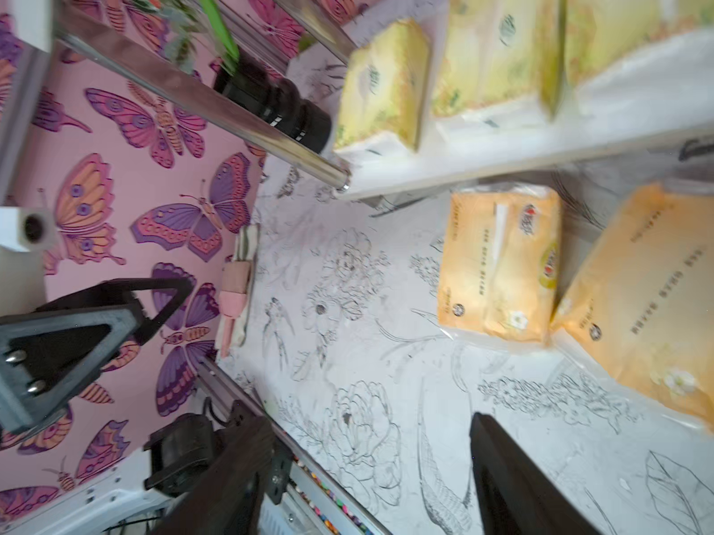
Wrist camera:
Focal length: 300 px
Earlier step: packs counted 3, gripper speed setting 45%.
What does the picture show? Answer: Black gripper fingers are above a white surface with floral line drawings, where orange plastic packs lie near a white shelf holding yellow packs, with pink butterfly-patterned material to the left.
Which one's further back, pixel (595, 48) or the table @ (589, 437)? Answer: It would be the table @ (589, 437).
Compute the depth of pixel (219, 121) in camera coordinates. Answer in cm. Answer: Roughly 31.8 centimetres from the viewpoint.
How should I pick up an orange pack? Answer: Grip it gently by its sides so the soft plastic wrapper isn't crushed or torn.
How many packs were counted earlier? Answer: 3 packs
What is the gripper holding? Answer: Nothing, its fingers are open and empty.
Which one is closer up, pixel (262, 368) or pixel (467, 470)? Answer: Looks like pixel (467, 470).
